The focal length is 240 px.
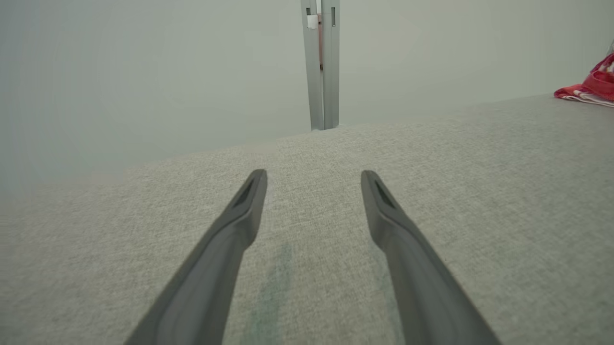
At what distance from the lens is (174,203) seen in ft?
0.542

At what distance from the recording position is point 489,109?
286 mm

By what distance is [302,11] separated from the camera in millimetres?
465

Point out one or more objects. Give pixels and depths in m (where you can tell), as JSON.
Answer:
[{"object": "garment", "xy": [593, 88]}, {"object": "grey post", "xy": [327, 62], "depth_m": 0.526}]

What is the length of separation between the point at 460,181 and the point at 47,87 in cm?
67.8

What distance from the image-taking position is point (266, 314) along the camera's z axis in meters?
0.096

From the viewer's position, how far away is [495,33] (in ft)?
1.942

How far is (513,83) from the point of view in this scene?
686 millimetres

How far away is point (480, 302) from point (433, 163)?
11.1 centimetres

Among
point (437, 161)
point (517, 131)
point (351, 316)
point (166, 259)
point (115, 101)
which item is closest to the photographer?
point (351, 316)

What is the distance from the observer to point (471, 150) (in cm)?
19.6

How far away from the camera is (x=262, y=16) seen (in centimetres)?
45.3

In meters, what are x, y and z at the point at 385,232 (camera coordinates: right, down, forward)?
(0.027, 0.023, 0.081)

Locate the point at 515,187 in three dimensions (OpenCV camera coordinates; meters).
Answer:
(0.138, 0.014, 0.150)

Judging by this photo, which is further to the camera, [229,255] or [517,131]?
[517,131]

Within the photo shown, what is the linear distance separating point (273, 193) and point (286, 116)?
1.389 feet

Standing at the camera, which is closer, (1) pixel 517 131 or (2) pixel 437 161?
(2) pixel 437 161

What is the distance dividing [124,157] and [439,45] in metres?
0.792
